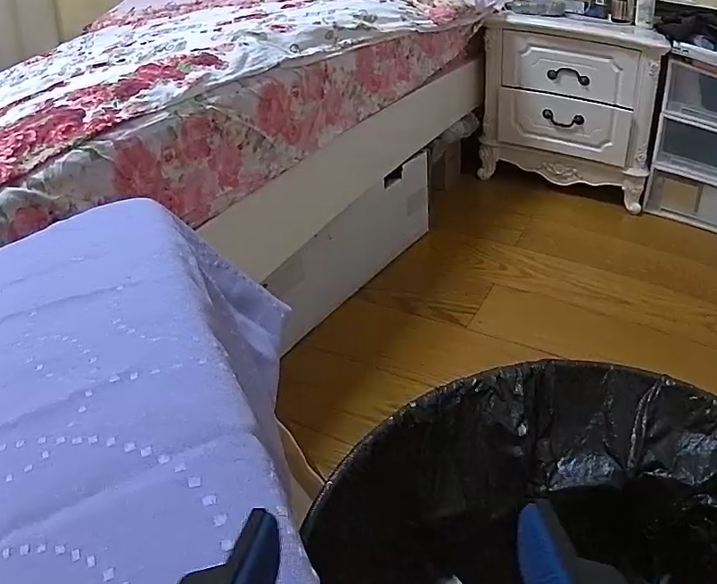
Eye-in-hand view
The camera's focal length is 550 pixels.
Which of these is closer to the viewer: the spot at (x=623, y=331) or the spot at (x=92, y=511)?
The spot at (x=92, y=511)
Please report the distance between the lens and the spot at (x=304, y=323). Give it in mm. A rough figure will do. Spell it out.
One thousand one hundred seventy-one millimetres
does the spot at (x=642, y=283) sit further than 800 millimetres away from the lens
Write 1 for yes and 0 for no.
1
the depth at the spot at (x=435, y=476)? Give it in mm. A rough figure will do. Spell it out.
Two hundred sixty-three millimetres
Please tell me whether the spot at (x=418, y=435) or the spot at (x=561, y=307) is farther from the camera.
The spot at (x=561, y=307)
